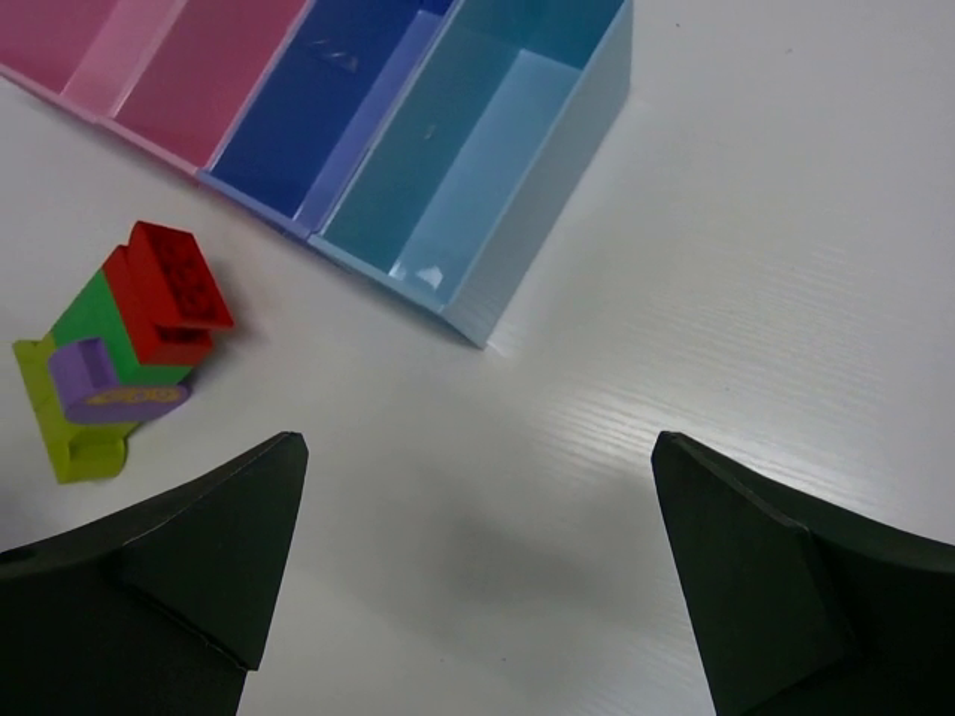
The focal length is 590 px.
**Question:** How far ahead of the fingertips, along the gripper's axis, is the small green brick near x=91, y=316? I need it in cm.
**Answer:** 14.4 cm

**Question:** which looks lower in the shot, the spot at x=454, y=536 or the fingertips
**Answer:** the spot at x=454, y=536

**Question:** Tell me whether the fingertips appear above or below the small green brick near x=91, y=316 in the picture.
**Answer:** below

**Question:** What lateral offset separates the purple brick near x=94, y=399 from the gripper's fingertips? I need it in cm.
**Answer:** left: 19.8 cm

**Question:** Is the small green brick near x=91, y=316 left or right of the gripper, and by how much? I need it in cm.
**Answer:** left: 20.8 cm

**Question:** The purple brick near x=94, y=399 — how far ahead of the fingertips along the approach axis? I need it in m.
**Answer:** 0.102 m

